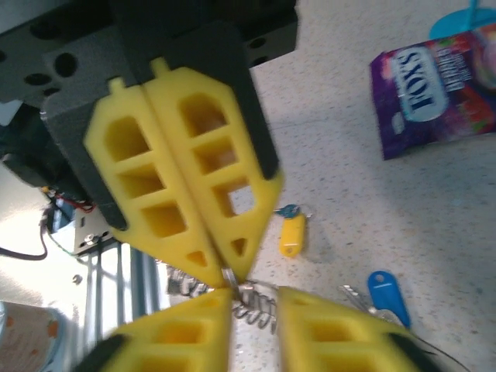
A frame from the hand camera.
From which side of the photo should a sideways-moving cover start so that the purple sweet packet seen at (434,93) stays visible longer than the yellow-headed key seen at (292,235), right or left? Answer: left
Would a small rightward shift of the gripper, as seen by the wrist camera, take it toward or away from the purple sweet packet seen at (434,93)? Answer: toward
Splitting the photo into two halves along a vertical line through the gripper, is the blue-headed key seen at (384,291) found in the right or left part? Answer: right
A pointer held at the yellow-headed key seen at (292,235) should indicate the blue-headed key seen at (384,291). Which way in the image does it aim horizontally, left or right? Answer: right
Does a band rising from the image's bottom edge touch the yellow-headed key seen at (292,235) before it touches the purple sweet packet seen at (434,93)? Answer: yes
